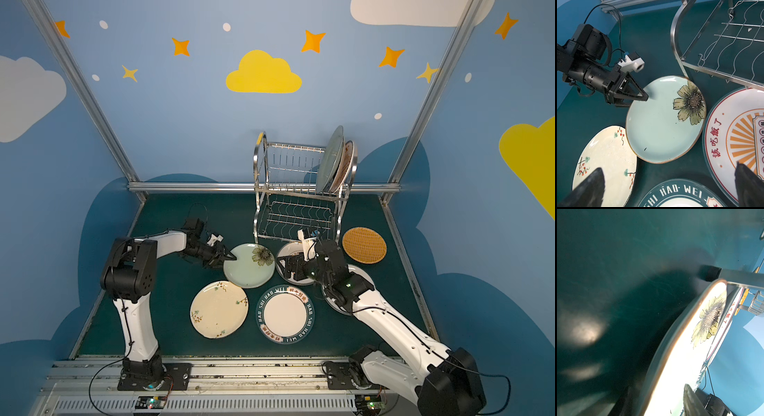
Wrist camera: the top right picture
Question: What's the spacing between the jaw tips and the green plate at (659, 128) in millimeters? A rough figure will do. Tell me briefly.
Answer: The straight-line distance between the gripper tips and the green plate at (659, 128) is 237 mm.

